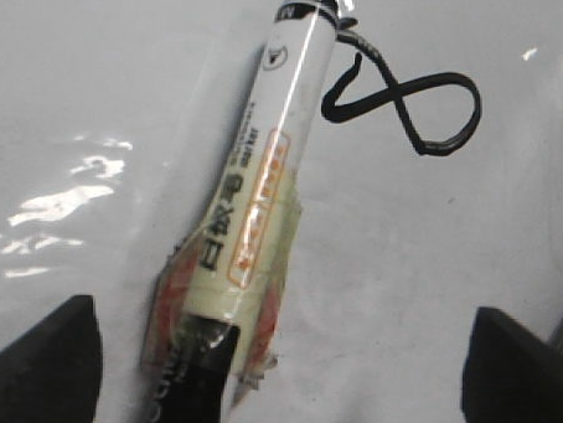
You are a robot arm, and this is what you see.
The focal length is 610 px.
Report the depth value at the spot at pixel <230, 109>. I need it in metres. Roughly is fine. The depth is 0.15m.
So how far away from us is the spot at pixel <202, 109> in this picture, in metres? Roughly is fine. The spot at pixel <202, 109> sits about 0.15m away.
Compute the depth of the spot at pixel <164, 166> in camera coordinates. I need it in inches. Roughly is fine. Its depth is about 6in.
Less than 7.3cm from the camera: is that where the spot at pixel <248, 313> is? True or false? false
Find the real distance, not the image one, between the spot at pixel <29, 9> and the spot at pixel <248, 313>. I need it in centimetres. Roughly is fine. 8cm or so.
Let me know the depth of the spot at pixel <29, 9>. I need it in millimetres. 124mm or so.
